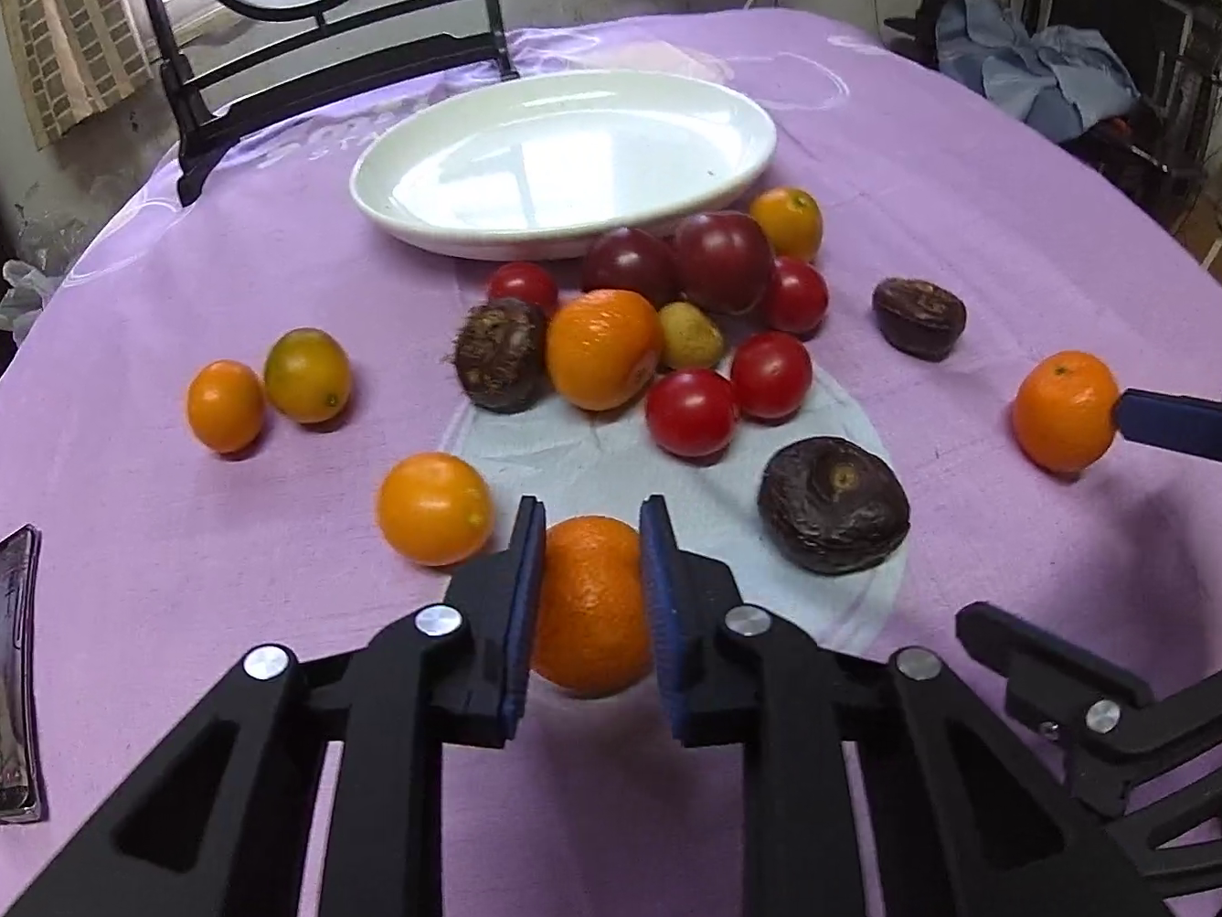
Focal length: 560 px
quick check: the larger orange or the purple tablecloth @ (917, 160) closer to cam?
The larger orange
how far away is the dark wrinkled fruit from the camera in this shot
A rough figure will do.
Around 0.15 meters
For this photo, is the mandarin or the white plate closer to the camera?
The mandarin
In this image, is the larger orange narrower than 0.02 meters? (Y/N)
N
